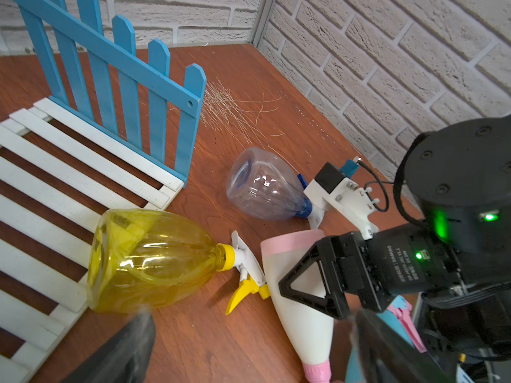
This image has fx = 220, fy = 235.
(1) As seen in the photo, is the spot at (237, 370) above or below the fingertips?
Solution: below
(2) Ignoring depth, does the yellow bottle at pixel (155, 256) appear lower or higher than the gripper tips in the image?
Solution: higher
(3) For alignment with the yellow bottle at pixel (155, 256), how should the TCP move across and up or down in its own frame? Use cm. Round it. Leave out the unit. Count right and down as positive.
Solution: -8, 4
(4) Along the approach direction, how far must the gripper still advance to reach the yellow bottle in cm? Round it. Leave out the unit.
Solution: 8
